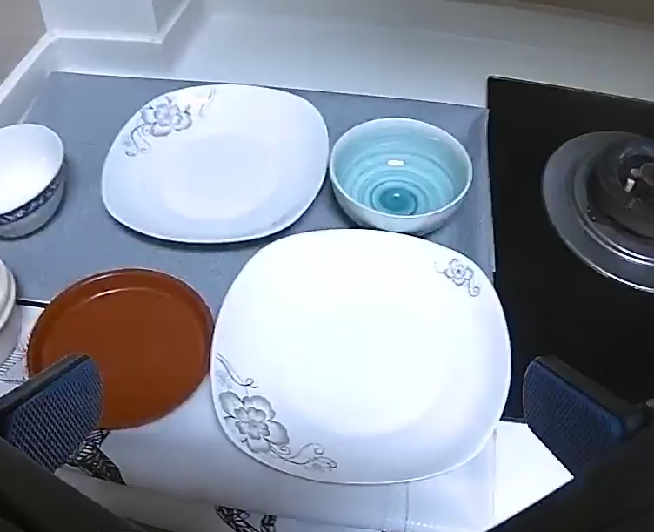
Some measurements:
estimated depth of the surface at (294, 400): 47.3 cm
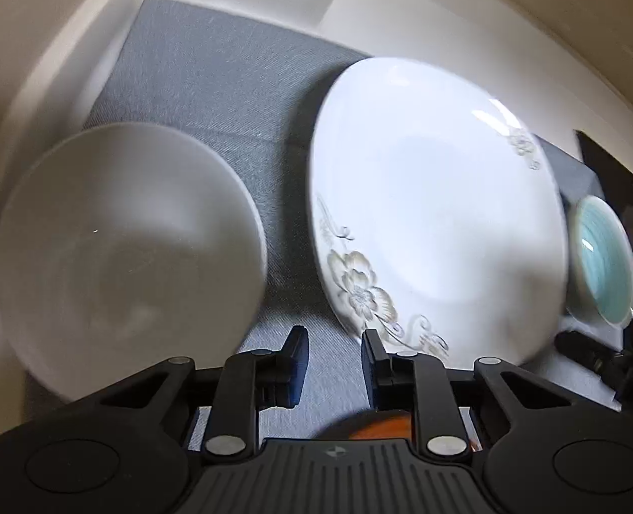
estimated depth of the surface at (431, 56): 34.2 cm
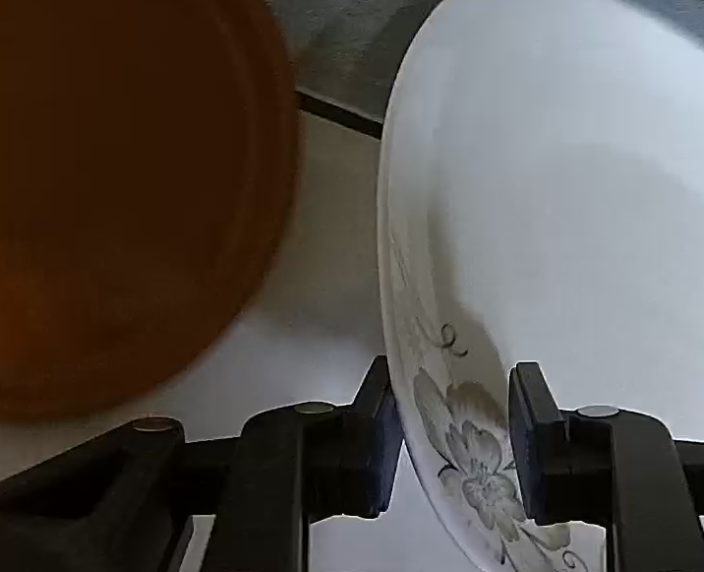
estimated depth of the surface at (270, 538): 7.6 cm
